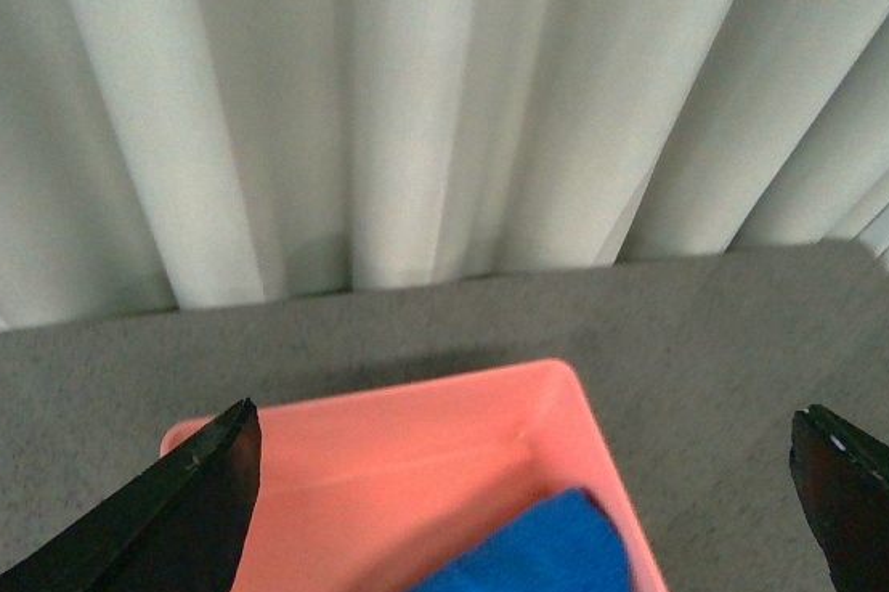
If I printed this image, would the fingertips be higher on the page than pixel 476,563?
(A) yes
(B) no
A
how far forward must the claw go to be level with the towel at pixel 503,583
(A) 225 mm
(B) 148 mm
B
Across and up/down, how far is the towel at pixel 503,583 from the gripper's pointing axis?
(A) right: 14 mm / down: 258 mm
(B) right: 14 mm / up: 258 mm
A
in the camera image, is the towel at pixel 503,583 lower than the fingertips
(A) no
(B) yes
B
